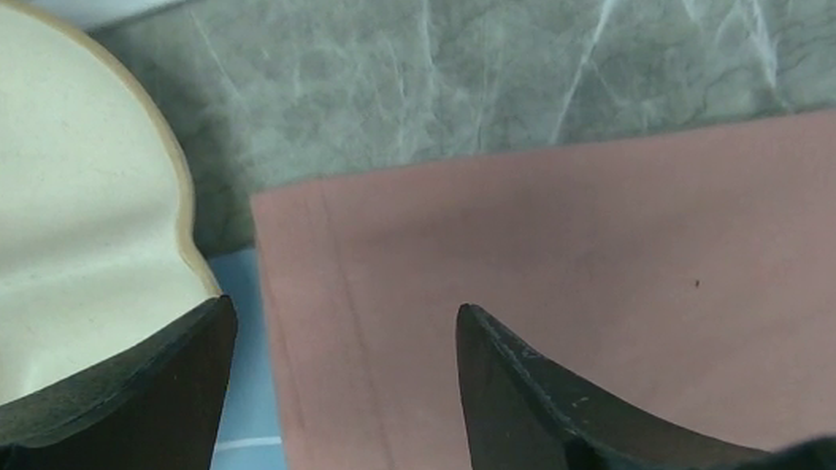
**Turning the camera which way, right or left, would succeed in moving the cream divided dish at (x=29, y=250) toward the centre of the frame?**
left

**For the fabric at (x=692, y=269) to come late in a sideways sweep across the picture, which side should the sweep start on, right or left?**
left

